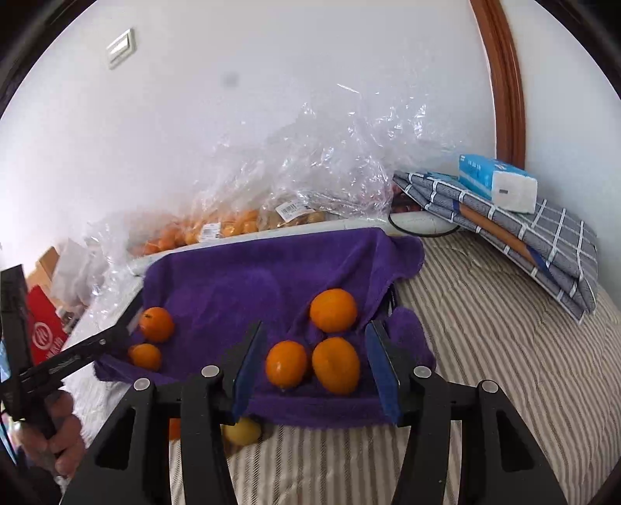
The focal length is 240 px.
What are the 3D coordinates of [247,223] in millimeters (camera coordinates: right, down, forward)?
(-110, -67, 385)

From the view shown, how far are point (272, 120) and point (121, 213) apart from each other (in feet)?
1.116

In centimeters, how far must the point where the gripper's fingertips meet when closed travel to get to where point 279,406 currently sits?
5.6

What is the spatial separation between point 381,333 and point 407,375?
28 millimetres

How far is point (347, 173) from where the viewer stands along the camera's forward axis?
32.9 cm

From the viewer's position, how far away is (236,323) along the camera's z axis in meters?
0.236

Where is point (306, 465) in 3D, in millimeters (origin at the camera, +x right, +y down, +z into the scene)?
(-5, 134, 118)

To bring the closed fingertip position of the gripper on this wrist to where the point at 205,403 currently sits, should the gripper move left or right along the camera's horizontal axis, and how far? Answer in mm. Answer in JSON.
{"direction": "left", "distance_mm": 33}

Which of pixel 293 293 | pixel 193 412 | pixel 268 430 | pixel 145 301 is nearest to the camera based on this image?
pixel 193 412

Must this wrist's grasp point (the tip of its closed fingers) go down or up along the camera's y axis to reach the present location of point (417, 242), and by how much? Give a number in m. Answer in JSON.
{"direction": "up", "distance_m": 0.060}

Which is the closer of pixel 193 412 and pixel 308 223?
pixel 193 412

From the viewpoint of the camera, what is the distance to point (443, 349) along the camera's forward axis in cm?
16.8

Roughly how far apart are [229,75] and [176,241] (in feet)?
1.144

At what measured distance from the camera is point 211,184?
425 millimetres

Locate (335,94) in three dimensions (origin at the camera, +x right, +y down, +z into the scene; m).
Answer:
(0.028, -0.222, 0.256)

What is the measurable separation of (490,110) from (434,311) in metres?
0.487

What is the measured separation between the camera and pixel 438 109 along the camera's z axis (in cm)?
35.5

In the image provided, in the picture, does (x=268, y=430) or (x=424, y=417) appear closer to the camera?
(x=424, y=417)

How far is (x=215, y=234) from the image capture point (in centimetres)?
39.1

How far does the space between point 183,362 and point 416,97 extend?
55.1 cm

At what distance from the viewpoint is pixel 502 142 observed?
14.04 inches

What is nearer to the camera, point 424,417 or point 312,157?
point 424,417

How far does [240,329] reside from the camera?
228mm

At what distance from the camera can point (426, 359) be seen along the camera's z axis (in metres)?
0.154

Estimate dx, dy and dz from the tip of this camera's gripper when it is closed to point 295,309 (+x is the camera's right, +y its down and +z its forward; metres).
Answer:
(-0.019, 0.008, 0.100)

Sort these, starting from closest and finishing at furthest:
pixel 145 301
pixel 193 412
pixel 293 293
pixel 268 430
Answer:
pixel 193 412
pixel 268 430
pixel 293 293
pixel 145 301

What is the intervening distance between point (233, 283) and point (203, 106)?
14.15 inches
